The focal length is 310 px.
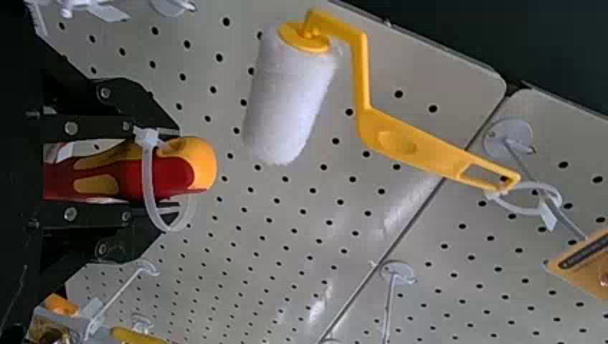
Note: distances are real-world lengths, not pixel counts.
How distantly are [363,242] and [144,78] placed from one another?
0.872 feet

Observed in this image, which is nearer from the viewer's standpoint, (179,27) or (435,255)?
(179,27)

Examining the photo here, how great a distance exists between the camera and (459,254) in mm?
305

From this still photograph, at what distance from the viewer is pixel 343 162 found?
28.2cm

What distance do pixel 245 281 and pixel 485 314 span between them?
11.13 inches

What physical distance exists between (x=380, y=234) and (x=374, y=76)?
15.9cm

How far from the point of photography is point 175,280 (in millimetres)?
431

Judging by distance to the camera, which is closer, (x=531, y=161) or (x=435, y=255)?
(x=531, y=161)

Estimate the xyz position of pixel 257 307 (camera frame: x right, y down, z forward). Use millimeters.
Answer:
(-64, 187, 422)

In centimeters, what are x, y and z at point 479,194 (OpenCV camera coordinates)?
(15.3, 2.0, 27.0)

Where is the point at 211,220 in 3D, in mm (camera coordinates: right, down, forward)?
(-106, 56, 355)

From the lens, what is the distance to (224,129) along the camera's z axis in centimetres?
29.1

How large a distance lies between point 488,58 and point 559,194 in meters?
0.13

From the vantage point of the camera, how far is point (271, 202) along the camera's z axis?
323 mm

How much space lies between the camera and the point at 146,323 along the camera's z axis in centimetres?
50.8

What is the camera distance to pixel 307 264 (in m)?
0.36

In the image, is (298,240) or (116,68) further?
(298,240)

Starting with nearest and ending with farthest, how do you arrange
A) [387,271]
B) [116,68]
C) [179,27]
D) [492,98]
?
[492,98] → [179,27] → [116,68] → [387,271]

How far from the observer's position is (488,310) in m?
0.33

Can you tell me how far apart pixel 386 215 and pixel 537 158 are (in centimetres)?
13.0

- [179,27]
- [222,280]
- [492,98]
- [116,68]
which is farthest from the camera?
[222,280]

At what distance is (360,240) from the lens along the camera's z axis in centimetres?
32.3

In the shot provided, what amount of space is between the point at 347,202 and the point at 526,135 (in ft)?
0.51
